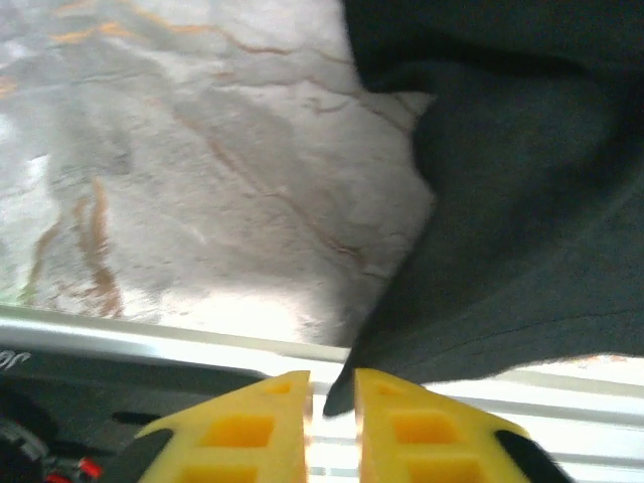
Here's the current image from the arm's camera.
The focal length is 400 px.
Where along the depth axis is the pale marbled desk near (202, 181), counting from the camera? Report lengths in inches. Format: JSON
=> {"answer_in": 3.8}
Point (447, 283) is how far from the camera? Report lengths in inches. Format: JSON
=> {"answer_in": 4.8}
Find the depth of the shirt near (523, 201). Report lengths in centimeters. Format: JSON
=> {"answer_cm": 11.0}
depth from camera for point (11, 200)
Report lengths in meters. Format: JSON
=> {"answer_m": 0.094}
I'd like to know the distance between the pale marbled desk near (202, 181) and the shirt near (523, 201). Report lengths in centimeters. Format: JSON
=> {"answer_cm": 8.7}
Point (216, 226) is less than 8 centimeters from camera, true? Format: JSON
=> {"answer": false}
